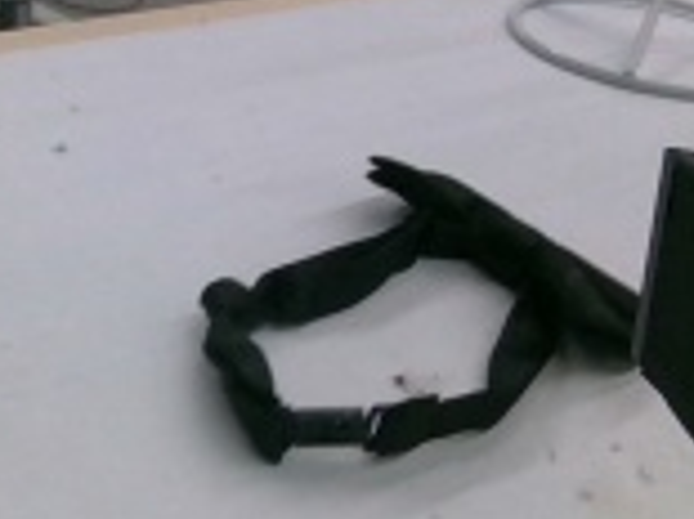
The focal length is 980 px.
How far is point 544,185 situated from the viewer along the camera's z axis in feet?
1.209

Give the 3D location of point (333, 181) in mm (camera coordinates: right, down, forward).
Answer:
(-6, -28, 348)

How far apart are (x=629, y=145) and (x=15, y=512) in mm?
290

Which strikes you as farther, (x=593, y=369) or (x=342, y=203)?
(x=342, y=203)

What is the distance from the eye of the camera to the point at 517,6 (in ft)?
1.738

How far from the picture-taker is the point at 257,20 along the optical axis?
1.551 feet

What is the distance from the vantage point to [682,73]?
0.485 metres

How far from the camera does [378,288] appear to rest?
294 mm

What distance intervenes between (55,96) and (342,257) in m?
0.160

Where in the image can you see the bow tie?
[414, 297]

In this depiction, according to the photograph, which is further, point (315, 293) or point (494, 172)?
point (494, 172)

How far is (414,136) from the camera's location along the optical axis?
1.270 ft

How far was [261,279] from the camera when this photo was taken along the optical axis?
26.9cm

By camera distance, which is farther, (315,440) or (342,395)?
(342,395)

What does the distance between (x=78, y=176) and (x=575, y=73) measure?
9.83 inches

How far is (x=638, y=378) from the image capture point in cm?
28.0

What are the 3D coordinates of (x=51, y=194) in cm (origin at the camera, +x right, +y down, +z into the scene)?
(-9.8, -2.1, 31.2)

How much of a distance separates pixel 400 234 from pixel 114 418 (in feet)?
0.348
